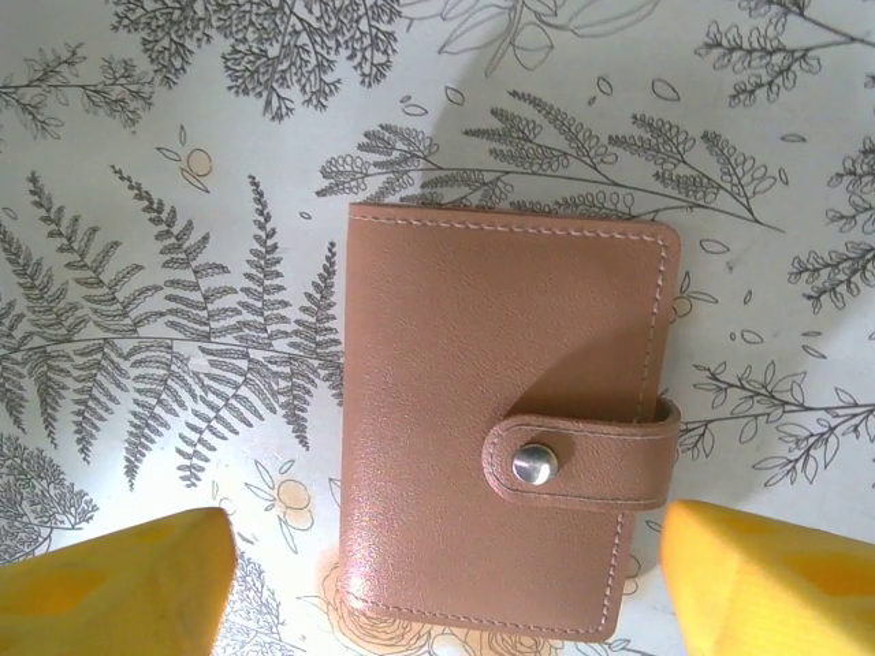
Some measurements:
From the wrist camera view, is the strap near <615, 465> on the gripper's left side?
no

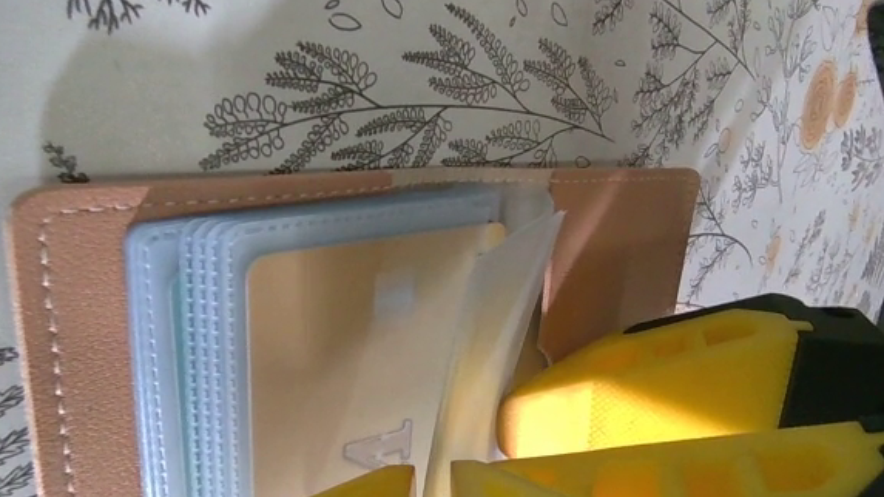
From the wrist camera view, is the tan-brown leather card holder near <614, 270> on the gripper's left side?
no

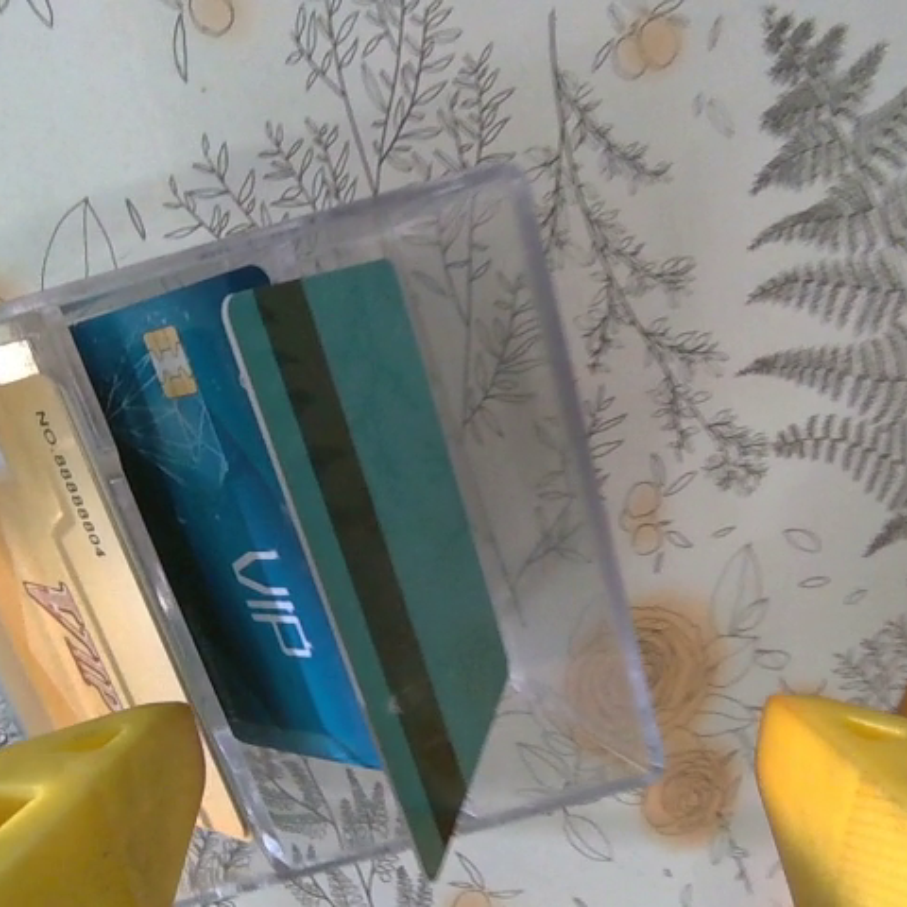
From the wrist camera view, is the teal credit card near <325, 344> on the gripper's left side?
yes

